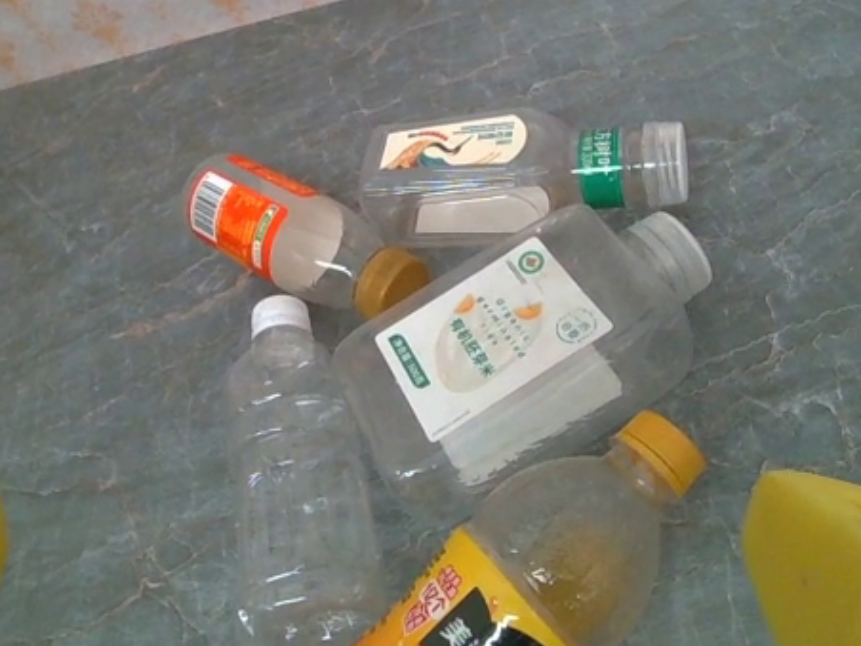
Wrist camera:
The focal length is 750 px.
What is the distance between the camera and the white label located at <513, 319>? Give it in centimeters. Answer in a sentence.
In this image, the depth of the white label located at <513, 319> is roughly 31.7 cm.

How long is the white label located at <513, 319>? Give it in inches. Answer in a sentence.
The estimated length of the white label located at <513, 319> is 3.4 in.

